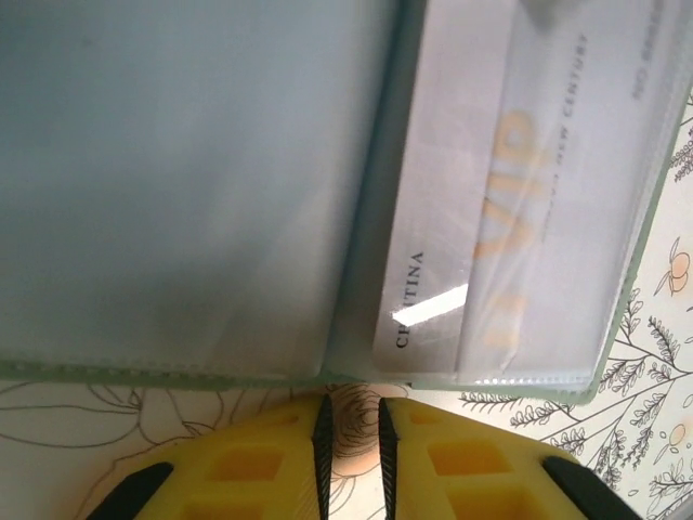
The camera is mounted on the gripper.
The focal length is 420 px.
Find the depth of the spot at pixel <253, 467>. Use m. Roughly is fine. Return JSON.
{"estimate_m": 0.07}
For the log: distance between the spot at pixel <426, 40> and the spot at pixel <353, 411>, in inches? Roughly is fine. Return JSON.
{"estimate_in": 3}
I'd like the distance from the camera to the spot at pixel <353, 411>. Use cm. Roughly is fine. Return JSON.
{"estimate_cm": 10}
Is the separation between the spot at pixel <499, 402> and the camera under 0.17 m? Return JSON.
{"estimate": true}
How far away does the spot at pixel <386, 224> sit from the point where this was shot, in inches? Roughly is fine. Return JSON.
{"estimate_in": 3}
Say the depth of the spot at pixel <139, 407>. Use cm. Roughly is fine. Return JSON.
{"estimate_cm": 8}
